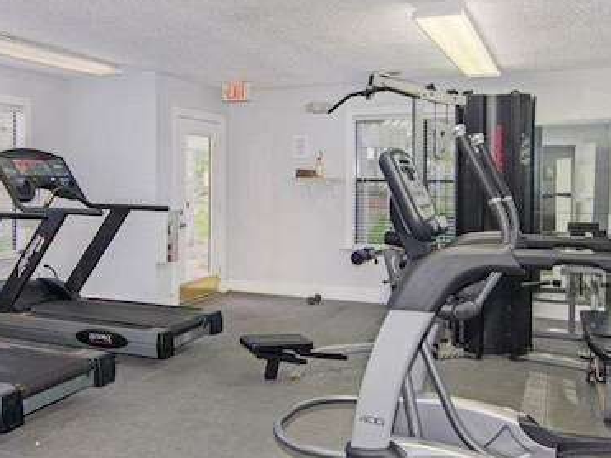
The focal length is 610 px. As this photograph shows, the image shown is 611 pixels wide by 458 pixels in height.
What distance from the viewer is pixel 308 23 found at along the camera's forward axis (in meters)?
4.22

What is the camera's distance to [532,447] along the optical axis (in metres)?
2.62

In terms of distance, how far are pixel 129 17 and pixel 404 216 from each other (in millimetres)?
2679

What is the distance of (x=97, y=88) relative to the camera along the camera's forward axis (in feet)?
20.5

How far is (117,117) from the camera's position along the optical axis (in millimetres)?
6170

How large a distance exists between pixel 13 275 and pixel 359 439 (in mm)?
3751

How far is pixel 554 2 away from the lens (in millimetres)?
3736

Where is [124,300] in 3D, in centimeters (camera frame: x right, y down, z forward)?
(-186, 73, 623)

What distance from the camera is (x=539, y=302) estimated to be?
6.31 metres

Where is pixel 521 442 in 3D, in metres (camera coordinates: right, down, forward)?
(0.88, 0.87, 2.63)

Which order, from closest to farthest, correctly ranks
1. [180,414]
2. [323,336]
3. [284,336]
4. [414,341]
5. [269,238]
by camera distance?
[414,341] → [180,414] → [284,336] → [323,336] → [269,238]

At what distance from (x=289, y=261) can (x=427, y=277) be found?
5.13m

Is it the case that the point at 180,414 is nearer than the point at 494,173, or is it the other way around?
the point at 494,173

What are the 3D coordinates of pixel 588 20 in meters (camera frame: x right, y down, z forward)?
(1.92, -1.42, 4.16)

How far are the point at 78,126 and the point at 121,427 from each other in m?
3.97

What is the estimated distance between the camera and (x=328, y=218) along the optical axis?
23.0 feet

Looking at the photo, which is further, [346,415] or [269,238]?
[269,238]

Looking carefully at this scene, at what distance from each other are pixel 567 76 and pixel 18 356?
547 centimetres

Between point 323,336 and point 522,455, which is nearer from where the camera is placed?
point 522,455

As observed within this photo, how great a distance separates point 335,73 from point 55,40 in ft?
9.03

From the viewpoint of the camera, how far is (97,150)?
248 inches

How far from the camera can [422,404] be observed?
2.70m

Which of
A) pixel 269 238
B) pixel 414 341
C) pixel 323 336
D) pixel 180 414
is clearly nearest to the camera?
pixel 414 341
